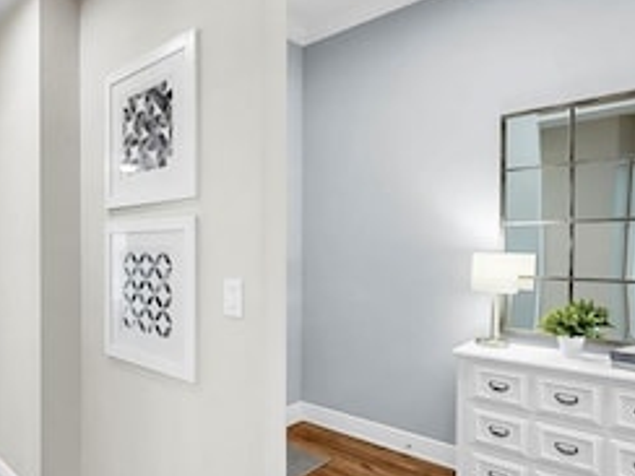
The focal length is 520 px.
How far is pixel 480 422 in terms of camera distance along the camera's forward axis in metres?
2.71

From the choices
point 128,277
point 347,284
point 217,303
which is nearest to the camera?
point 217,303

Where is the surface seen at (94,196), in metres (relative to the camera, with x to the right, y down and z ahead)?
(-1.02, -0.19, 2.15)

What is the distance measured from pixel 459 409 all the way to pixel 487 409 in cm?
13

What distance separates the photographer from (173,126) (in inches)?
70.8

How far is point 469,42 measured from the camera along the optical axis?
10.3 feet

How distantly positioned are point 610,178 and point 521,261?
0.51 metres

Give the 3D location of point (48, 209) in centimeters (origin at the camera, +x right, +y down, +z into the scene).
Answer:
(-121, -13, 207)

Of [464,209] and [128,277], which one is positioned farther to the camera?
[464,209]

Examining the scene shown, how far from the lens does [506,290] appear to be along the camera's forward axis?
2.81 metres

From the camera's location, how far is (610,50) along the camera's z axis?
9.19 ft

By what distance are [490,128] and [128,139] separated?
195cm

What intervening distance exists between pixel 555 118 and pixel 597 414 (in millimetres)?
1365

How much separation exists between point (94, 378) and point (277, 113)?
1.43 m

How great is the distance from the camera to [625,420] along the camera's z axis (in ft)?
7.90

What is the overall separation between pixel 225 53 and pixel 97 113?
2.72 ft

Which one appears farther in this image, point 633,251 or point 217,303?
point 633,251

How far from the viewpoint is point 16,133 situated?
2192 millimetres

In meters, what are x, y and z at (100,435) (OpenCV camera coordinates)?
(-0.97, 0.86, 2.10)

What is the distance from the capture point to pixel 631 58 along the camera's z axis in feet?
9.05

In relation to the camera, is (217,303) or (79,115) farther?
(79,115)

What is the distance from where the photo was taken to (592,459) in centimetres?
247

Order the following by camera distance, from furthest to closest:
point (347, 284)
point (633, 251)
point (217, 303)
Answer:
point (347, 284)
point (633, 251)
point (217, 303)
